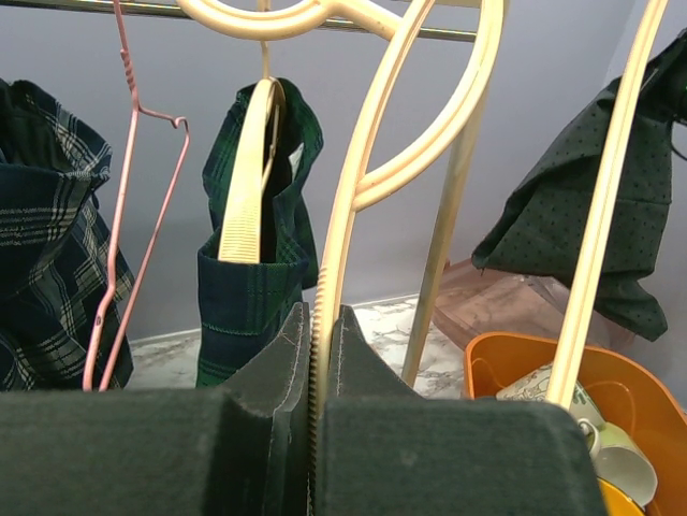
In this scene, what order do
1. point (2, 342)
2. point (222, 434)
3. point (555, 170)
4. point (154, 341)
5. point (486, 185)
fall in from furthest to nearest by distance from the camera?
point (486, 185) → point (154, 341) → point (555, 170) → point (2, 342) → point (222, 434)

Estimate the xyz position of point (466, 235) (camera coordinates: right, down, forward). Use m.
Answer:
(0.276, -0.063, 0.967)

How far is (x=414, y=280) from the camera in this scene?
3.219ft

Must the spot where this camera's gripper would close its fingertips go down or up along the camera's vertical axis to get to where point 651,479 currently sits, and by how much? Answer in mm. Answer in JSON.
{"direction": "down", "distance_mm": 250}

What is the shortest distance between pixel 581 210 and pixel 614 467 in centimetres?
35.9

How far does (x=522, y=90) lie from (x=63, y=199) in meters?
0.81

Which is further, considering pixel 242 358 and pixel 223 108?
pixel 223 108

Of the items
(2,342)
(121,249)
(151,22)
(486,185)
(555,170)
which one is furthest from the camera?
(486,185)

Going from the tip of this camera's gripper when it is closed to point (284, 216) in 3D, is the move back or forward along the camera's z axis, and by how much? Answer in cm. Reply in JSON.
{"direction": "forward", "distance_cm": 20.7}

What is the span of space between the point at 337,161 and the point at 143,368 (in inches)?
19.73

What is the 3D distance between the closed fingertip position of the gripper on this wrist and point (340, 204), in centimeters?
4.3

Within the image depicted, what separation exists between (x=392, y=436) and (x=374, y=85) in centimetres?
12.7

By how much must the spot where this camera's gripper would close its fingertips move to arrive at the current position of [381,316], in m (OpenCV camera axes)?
(0.083, 0.097, 0.764)

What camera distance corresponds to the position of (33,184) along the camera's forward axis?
248mm

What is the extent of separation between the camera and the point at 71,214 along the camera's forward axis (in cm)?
28.5

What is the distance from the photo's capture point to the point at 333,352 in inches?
3.99

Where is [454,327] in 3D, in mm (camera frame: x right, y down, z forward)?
(200, 118, 776)

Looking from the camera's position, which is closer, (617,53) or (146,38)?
(146,38)

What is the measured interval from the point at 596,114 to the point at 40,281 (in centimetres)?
70.1

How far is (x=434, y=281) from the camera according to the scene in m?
0.56

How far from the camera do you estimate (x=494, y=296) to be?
3.320 ft

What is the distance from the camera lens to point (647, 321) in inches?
24.24

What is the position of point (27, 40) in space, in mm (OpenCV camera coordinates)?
(-402, -280, 525)

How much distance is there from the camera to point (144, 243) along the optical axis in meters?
0.71

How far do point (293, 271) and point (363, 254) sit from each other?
0.65 metres

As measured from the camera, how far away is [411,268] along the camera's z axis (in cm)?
95.8

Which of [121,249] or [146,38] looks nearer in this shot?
[146,38]
